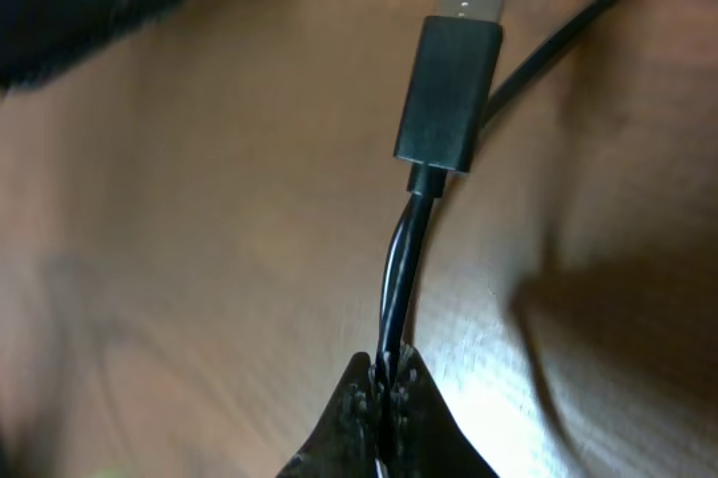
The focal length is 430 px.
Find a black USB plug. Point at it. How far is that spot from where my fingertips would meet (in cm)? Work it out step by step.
Where the fingertips would meet: pixel (374, 395), depth ≈ 9.5 cm
Black USB plug: pixel (463, 32), depth ≈ 7.6 cm
Ahead = object depth - fingertip depth = 7.6 - 9.5 = -1.9 cm
Right of the fingertips ≈ 1.6 cm
Down from the fingertips ≈ -7.1 cm
Total distance = sqrt(ahead^2 + right^2 + down^2) = sqrt((-1.9)^2 + 1.6^2 + (-7.1)^2) = 7.5 cm
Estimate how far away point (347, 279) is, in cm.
15.4
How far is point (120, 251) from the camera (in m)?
0.246
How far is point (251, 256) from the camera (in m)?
0.183
